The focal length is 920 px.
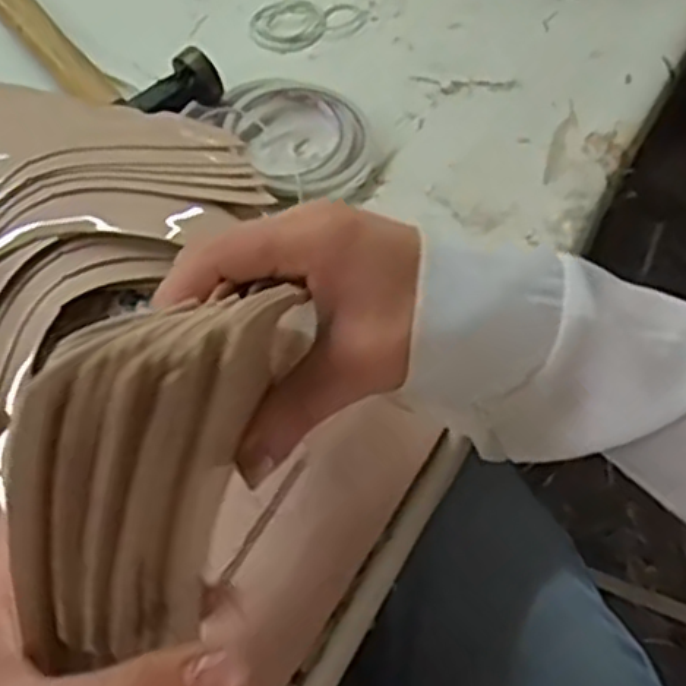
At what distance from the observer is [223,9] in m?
0.640

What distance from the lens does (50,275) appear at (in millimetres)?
463

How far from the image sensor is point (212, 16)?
0.635 metres

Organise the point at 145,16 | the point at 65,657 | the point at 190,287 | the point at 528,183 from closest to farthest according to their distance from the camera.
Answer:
the point at 65,657, the point at 190,287, the point at 528,183, the point at 145,16

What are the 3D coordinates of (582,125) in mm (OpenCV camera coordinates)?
(155, -141, 598)

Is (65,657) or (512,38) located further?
(512,38)

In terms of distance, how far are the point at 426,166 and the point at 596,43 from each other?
0.164 metres

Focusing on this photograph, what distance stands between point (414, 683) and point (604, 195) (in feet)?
1.029

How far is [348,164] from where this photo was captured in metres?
0.568

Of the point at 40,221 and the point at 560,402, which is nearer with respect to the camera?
the point at 560,402

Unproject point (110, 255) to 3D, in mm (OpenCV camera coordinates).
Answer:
(-120, -45, 475)

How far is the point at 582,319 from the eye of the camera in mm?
337

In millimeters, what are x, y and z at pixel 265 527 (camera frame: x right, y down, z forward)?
(-35, 83, 416)

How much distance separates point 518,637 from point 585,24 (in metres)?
0.412

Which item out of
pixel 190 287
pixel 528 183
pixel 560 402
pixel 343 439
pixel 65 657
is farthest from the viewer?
pixel 528 183

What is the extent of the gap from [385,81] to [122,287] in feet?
0.809

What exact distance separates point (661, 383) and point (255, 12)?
0.423 metres

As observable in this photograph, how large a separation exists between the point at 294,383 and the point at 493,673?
280 millimetres

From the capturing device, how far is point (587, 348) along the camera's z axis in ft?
1.126

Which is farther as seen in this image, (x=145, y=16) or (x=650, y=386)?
(x=145, y=16)

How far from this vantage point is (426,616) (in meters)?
0.536

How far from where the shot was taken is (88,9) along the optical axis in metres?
0.630

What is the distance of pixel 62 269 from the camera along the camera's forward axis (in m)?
0.466
